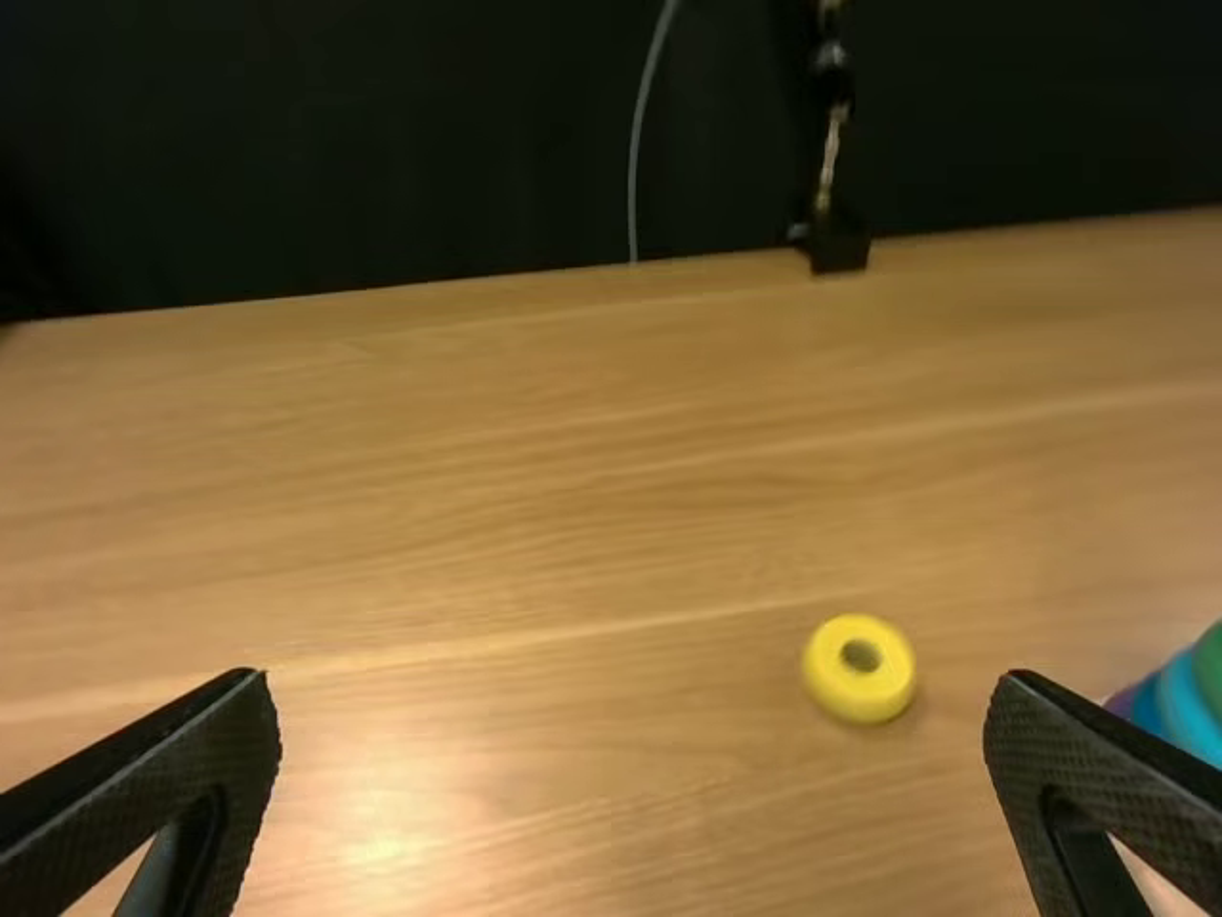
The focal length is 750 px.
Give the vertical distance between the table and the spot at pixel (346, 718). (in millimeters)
0 millimetres
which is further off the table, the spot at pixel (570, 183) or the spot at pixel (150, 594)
the spot at pixel (570, 183)
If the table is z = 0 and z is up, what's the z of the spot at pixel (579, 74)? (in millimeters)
129 millimetres
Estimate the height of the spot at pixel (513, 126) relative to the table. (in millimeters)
94 millimetres
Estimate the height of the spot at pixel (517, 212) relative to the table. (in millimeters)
23 millimetres
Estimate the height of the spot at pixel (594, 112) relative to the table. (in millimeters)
100 millimetres
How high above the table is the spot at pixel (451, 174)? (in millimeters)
59 millimetres
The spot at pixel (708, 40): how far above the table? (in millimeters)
147 millimetres
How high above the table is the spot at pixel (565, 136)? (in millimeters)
83 millimetres
